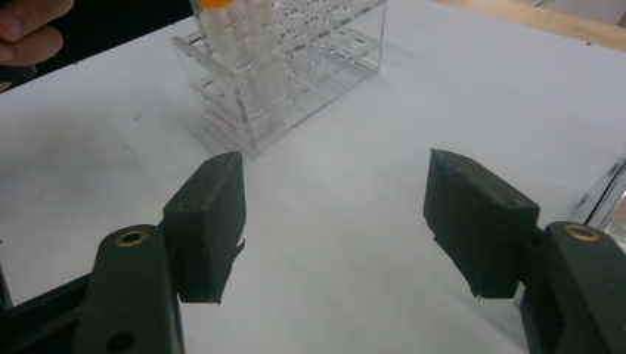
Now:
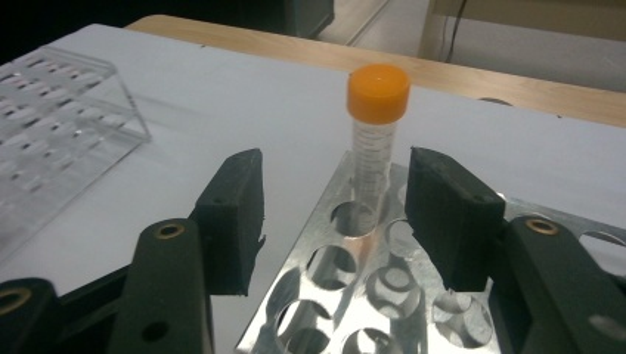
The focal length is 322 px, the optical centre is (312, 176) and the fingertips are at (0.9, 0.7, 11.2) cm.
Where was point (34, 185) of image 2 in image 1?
[304, 88]
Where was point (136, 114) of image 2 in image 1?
[380, 45]
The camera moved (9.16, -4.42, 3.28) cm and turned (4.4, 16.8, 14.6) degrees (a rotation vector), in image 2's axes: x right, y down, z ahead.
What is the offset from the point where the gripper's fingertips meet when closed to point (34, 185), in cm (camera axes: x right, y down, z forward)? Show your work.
In image 1: (304, 88)
Lens distortion: small
Corrected for the turn = (304, 88) rotated by (-4.4, -16.8, -14.6) degrees = (188, 127)
Parallax in x = 188 - 34 = 154 px
Pixels from centre = 188 - 312 = -124 px
Depth = (focal length × move right - pixels from centre × move ahead) / parallax = (322 × 9.16 - (-124) × 3.28) / 154 = (2949.52 - (-406.72)) / 154 = 3356.24 / 154 = 21.8 cm
Right of the camera ≈ -19.0 cm
Down from the camera ≈ 0.6 cm
Offset = (right, down, depth) - fingertips = (-19.0, 0.6, 21.8) - (0.9, 0.7, 11.2) = (-19.9, -0.1, 10.6) cm
Between the fingers? no
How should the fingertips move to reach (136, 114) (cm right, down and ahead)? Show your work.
In image 1: (380, 45)
Lens distortion: small
Corrected for the turn = (380, 45) rotated by (-4.4, -16.8, -14.6) degrees = (254, 73)
Parallax in x = 254 - 136 = 118 px
Pixels from centre = 254 - 312 = -58 px
Depth = (focal length × move right - pixels from centre × move ahead) / parallax = (322 × 9.16 - (-58) × 3.28) / 118 = (2949.52 - (-190.24)) / 118 = 3139.76 / 118 = 26.6 cm
Right of the camera ≈ -14.7 cm
Down from the camera ≈ -5.2 cm
Offset = (right, down, depth) - fingertips = (-14.7, -5.2, 26.6) - (0.9, 0.7, 11.2) = (-15.6, -5.9, 15.4) cm
Between the fingers? no
